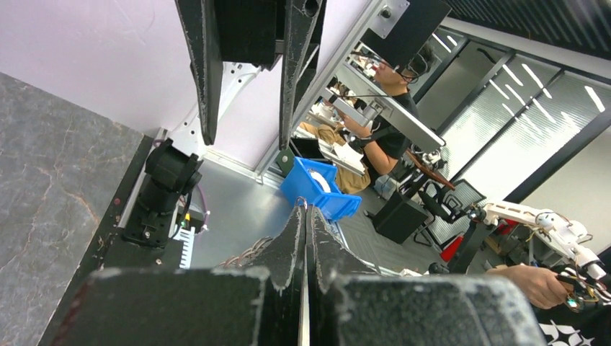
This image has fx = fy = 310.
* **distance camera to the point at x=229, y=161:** 0.89 m
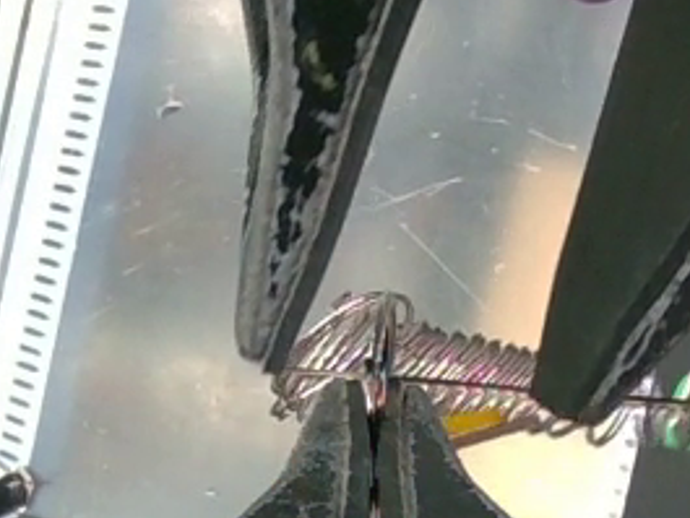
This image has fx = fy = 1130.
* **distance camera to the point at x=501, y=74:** 0.53 m
